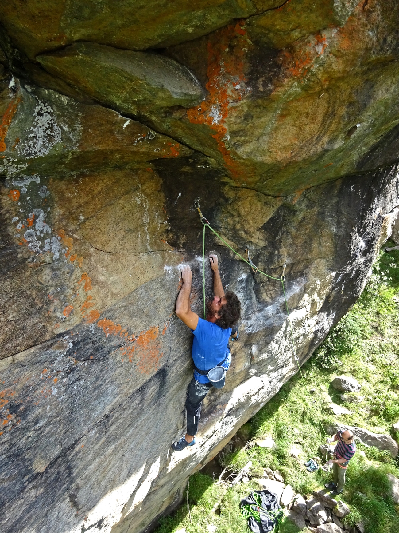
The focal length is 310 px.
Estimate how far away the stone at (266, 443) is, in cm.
579.3
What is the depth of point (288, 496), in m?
5.156
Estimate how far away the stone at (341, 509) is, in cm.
487.5
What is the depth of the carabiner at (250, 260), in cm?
375.9
